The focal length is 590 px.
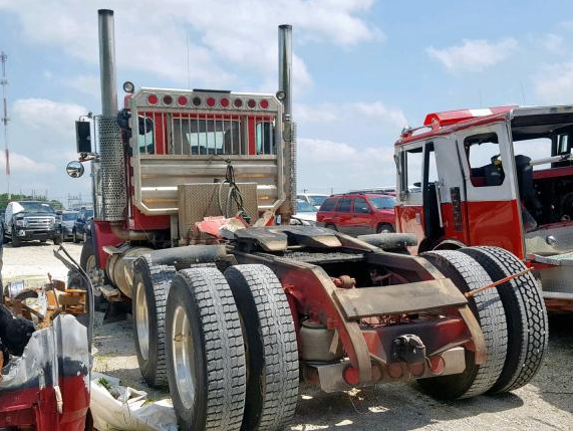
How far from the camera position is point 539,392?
4.94 metres

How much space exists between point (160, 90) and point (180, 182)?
1153 mm

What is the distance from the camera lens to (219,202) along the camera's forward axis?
7.40 m

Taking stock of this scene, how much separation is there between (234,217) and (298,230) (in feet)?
5.23

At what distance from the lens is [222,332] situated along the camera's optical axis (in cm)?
389

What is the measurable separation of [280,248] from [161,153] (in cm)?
307

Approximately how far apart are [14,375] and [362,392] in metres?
3.05

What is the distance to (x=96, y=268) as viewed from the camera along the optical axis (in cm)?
885

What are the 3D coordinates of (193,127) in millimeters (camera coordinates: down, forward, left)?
(-1131, 7608, 1197)

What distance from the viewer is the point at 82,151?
25.6ft

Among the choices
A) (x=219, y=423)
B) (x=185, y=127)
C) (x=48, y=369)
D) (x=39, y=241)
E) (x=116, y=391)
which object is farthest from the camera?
(x=39, y=241)

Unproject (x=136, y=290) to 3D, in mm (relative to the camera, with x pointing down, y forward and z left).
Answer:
(764, 6001, 1517)

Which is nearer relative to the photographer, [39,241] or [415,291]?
[415,291]

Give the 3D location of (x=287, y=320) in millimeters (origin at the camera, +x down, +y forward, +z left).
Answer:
(703, 3946, -6)

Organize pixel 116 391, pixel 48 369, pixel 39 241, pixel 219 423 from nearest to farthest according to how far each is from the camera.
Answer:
pixel 48 369 < pixel 219 423 < pixel 116 391 < pixel 39 241

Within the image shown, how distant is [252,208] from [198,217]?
0.73 m

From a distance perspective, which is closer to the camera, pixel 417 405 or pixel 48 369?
pixel 48 369

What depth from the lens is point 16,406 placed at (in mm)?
2668

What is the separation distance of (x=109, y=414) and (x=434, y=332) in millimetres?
2329

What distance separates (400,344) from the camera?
150 inches

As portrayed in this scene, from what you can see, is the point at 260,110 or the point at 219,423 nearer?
the point at 219,423

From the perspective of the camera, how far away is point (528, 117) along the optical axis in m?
7.03

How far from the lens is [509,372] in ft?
14.6
